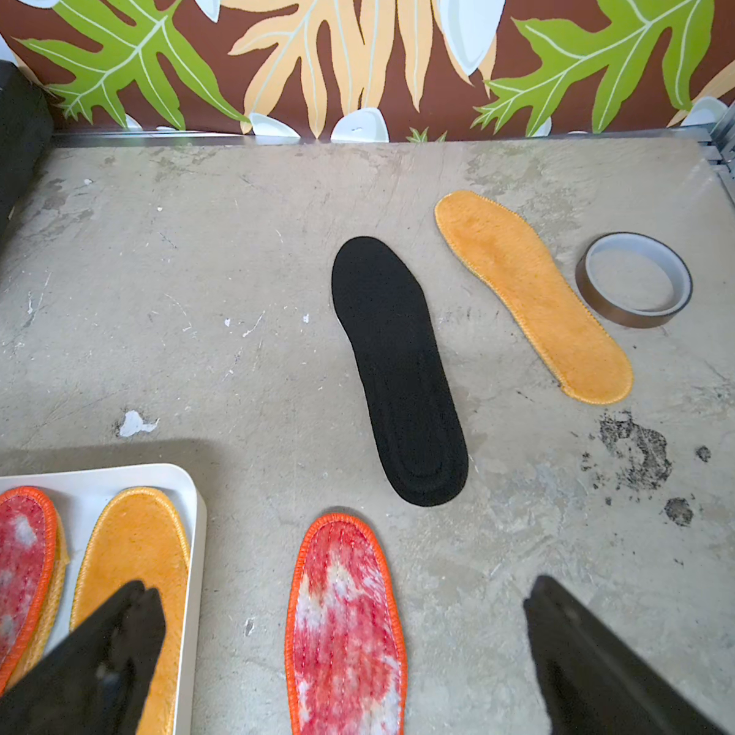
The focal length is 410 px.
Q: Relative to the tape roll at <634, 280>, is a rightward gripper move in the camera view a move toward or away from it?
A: Toward
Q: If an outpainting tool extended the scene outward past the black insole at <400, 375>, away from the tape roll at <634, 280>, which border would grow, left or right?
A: Left
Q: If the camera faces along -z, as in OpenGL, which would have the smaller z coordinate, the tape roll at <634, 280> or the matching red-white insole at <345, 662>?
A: The tape roll
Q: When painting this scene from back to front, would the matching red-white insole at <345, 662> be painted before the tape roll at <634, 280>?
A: No
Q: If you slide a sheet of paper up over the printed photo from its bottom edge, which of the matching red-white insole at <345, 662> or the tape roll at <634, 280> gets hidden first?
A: The matching red-white insole
